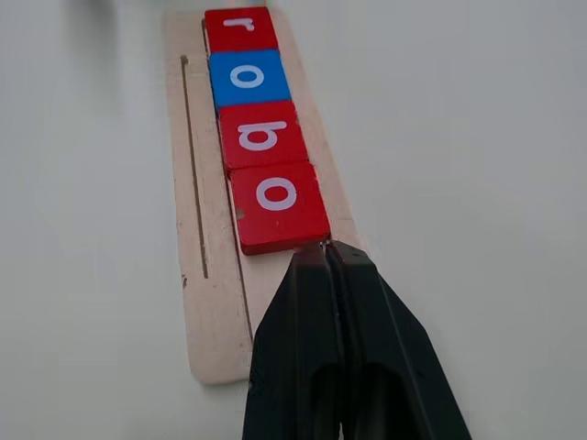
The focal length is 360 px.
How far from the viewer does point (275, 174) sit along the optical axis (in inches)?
5.23

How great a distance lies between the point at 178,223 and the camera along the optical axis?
0.429 ft

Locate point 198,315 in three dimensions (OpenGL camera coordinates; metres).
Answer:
(-0.029, -0.031, -0.116)

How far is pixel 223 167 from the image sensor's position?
5.53 inches

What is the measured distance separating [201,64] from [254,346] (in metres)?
0.138

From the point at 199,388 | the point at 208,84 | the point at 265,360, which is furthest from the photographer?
the point at 208,84

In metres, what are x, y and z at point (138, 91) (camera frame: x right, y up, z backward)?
(-0.067, 0.057, -0.161)

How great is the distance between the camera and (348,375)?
2.42 inches

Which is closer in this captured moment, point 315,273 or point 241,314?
point 315,273

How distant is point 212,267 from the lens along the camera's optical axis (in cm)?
12.3

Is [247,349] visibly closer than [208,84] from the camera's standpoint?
Yes

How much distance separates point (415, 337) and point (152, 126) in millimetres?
134

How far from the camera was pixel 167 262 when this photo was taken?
0.128m

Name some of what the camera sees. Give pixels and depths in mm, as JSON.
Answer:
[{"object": "tray", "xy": [216, 338], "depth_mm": 113}]

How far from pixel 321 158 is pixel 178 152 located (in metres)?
0.057

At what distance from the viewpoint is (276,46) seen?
165 millimetres

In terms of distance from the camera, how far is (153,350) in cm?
11.6

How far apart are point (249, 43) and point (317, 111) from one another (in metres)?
0.044
